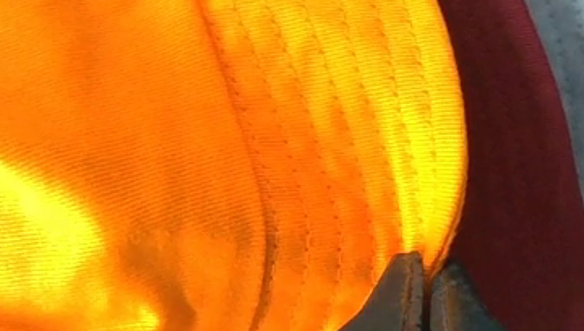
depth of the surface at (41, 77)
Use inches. I'd estimate 5.4in.
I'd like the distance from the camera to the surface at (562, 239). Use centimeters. Estimated at 14.4cm.
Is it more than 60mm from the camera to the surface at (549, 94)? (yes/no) yes
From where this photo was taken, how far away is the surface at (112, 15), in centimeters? 14.3cm from the camera.
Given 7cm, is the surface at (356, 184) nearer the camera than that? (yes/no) no
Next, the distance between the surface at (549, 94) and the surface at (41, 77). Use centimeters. About 9.8cm.
